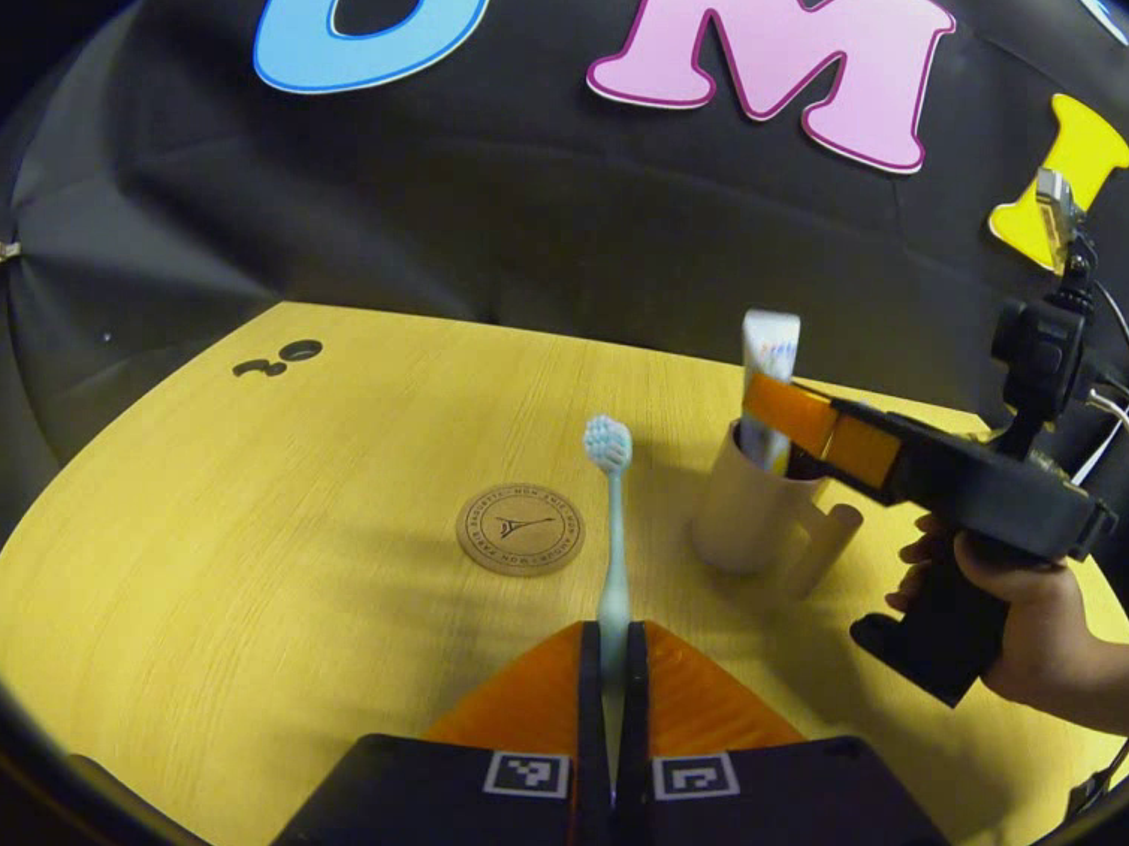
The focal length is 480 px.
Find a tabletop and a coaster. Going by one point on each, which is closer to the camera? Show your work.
Tabletop: pixel (262, 544), depth ~ 25.1 cm
Coaster: pixel (519, 529), depth ~ 32.2 cm
Comparison: 25.1 < 32.2
Answer: tabletop
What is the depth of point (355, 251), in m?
0.494
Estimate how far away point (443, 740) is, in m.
0.074
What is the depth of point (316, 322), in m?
0.531
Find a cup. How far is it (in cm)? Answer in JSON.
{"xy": [743, 523], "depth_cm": 28.4}
